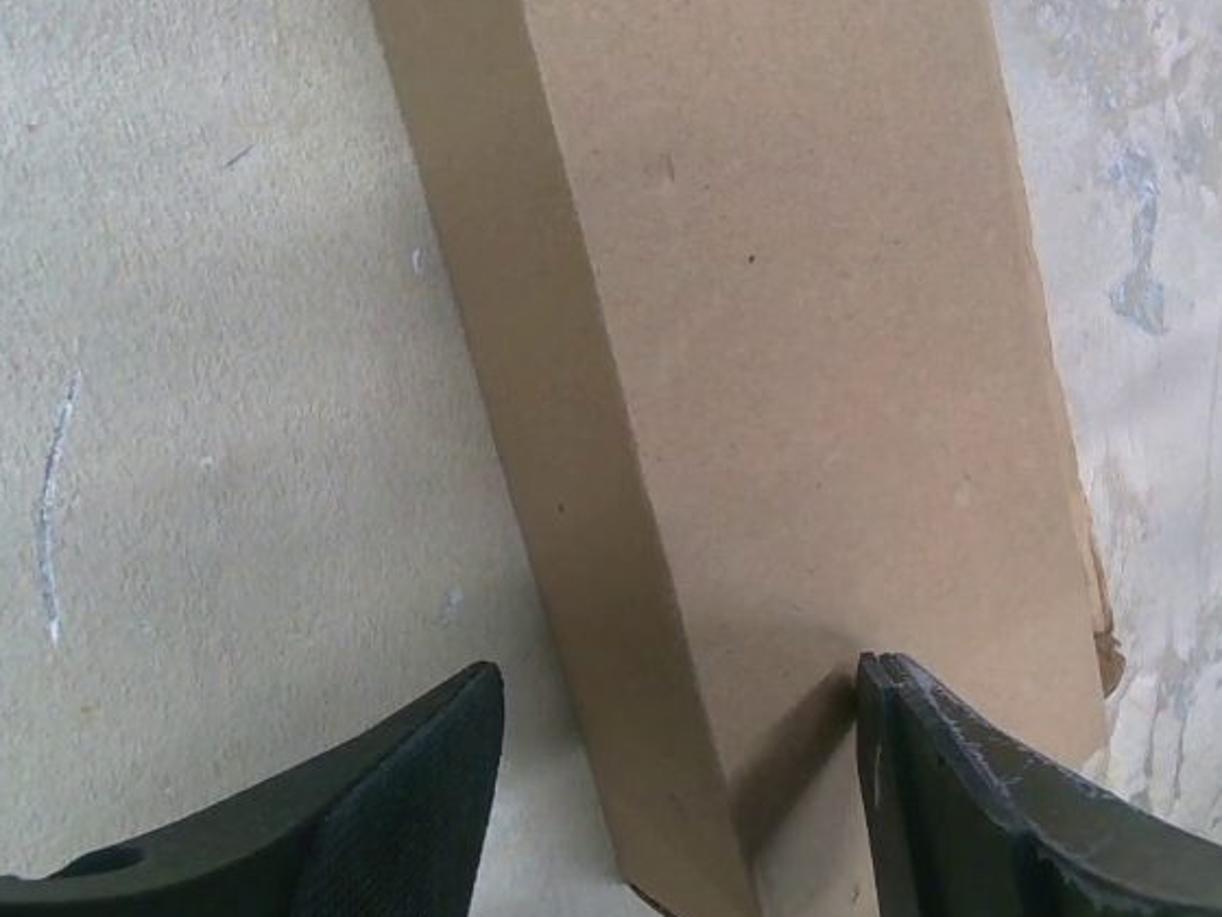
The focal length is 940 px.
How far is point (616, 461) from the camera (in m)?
0.13
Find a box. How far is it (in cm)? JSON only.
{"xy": [723, 180], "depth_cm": 13.2}
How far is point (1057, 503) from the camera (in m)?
0.18
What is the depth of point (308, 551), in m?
0.15
